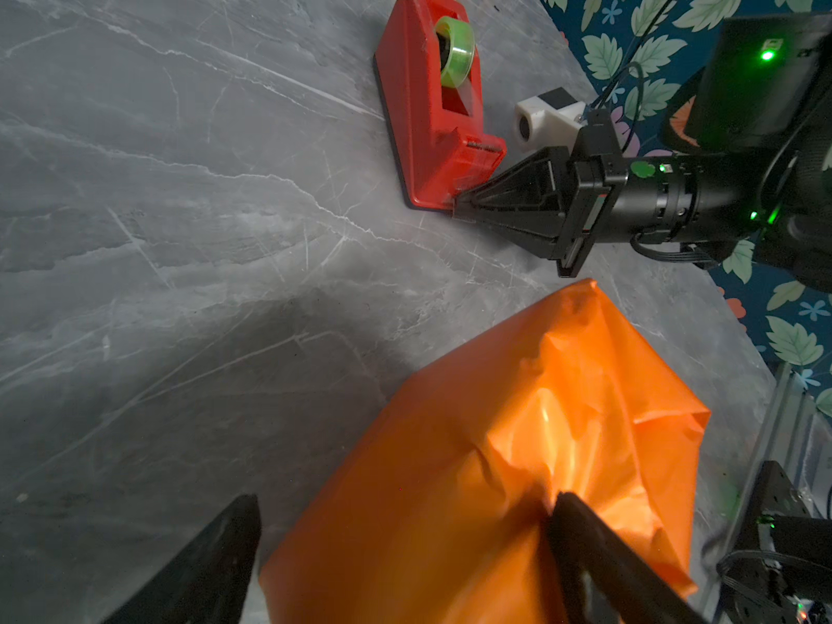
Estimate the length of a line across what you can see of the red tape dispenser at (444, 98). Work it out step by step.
Real size ≈ 7.7 cm
Edges: (387, 115), (480, 89)
Size in the image = √((480 − 387)² + (115 − 89)²) = 97 px
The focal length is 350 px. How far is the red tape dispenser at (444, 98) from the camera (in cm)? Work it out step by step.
Distance = focal length × real size / size in the image = 350 × 7.7 / 97 = 27.8 cm
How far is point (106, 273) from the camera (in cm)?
17.0
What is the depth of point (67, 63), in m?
0.193
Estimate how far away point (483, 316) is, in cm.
26.8
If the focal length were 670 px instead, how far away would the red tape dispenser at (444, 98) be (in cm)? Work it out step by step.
Distance = focal length × real size / size in the image = 670 × 7.7 / 97 = 53.2 cm
